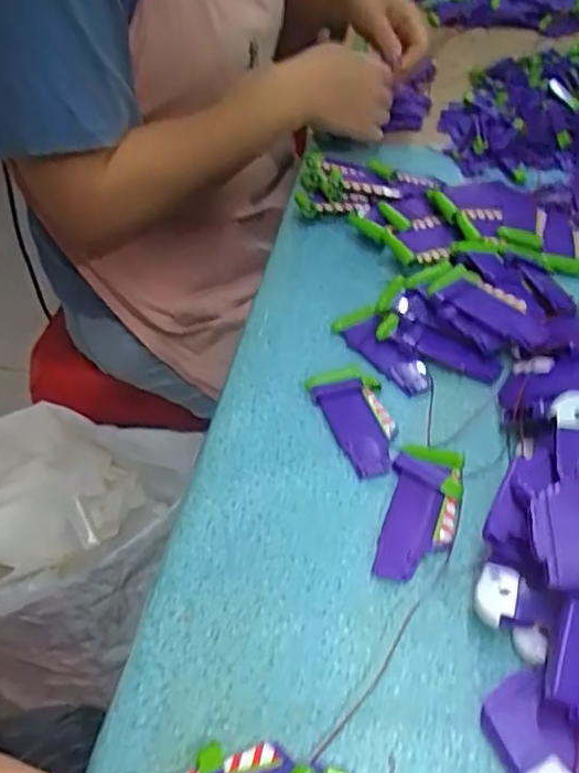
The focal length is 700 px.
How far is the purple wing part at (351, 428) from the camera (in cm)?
43.9
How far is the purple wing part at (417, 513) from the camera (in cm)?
38.7
